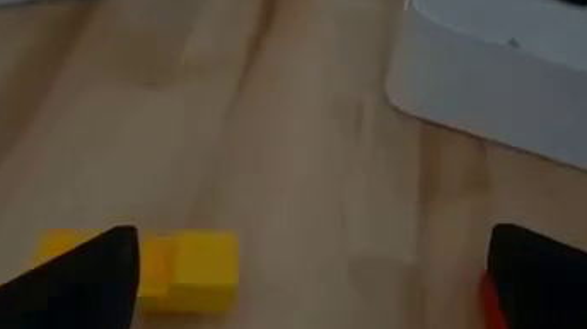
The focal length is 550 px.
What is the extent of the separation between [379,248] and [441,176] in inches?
3.19

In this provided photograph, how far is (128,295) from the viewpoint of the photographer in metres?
0.10

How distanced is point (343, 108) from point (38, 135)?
0.671ft

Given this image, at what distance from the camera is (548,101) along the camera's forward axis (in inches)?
14.64

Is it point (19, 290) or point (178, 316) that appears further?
point (178, 316)

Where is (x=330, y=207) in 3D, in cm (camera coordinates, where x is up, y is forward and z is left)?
(-2.6, 33.7, -2.2)

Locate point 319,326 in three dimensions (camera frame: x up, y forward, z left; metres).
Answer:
(-0.083, 0.284, -0.013)

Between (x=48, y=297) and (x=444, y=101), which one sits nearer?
(x=48, y=297)

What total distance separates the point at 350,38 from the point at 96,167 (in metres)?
0.24

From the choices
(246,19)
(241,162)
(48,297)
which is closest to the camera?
(48,297)

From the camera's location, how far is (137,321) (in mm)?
264

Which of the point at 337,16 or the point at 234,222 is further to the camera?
the point at 337,16

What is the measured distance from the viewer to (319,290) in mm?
298

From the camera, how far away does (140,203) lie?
1.011ft

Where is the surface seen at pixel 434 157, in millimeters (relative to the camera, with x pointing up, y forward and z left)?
(5, 386, -97)

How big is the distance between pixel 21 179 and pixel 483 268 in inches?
10.67

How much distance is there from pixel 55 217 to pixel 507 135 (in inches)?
12.00

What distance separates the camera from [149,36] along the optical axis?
405 millimetres

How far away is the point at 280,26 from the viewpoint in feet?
1.47

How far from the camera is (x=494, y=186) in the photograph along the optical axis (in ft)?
1.25

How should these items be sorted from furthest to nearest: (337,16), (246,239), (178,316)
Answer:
(337,16)
(246,239)
(178,316)

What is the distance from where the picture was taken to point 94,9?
1.352ft

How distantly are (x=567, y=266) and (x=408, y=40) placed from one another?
30.7 cm
